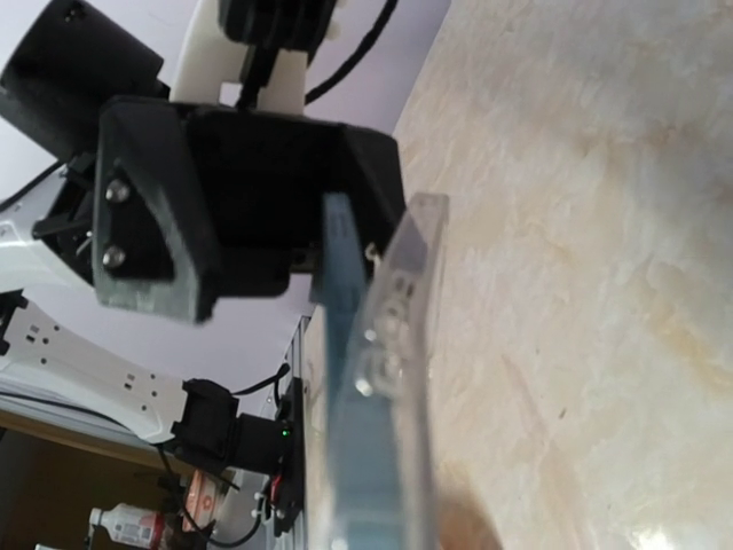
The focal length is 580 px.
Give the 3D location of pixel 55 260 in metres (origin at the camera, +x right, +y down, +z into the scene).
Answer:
(-0.175, -0.008, 0.312)

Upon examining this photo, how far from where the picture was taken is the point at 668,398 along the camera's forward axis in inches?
7.43

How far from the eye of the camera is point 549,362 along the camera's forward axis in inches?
10.34

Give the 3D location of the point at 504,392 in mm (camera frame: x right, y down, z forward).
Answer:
(73, 60, 290)

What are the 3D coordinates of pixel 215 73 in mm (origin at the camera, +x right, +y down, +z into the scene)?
(-53, -73, 203)

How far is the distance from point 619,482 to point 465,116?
328 mm

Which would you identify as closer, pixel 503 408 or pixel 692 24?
pixel 692 24

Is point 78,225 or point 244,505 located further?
point 244,505

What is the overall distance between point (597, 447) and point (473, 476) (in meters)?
0.09

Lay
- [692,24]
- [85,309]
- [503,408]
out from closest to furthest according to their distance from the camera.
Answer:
[692,24] → [503,408] → [85,309]

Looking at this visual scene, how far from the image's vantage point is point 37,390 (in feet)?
2.76

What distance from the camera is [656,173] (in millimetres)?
227

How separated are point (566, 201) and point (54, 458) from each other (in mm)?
5205

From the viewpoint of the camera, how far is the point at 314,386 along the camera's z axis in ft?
2.13

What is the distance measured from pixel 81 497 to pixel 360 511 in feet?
16.41

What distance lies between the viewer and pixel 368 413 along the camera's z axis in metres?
0.10

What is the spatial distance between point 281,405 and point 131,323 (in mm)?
284

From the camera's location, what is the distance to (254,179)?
20.2 cm

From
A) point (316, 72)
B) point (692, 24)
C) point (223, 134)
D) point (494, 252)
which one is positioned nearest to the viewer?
point (223, 134)

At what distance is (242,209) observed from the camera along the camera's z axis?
205 millimetres

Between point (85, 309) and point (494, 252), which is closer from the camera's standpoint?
point (494, 252)

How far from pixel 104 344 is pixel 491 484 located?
0.72 metres

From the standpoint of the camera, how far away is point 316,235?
22.2cm
